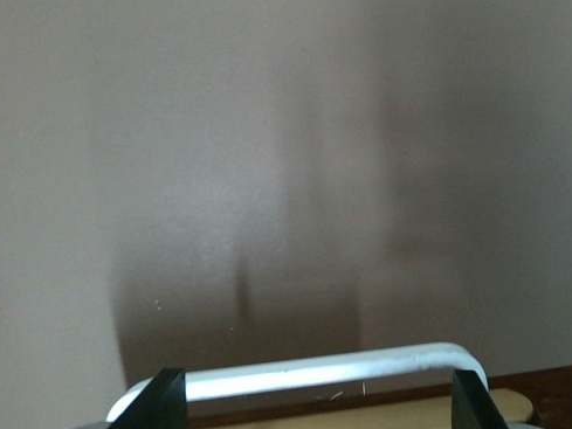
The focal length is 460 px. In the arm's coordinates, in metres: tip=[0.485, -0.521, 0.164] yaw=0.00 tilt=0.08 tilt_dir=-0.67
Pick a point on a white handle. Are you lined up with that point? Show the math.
White handle: at (287, 374)
Spot straight below the gripper: (319, 261)
Error right in the picture: about -0.015 m
Error up in the picture: about -0.015 m
Picture right, in the arm's axes = (cos(yaw), sin(yaw)) = (cos(0.00), sin(0.00)) = (1.000, 0.000)
Picture up, in the arm's axes = (-sin(yaw), cos(yaw)) = (0.000, 1.000)
Move = error right * picture right + error up * picture up = -0.015 * (1.000, 0.000) + (-0.015) * (0.000, 1.000) = (-0.015, -0.015) m
Goal = tip + move = (0.485, -0.521) + (-0.015, -0.015) = (0.470, -0.536) m
Distance to move = sqrt((-0.015)^2 + (-0.015)^2) = 0.021 m
Lined up (within 0.02 m)? 0.021 >= 0.02, so no
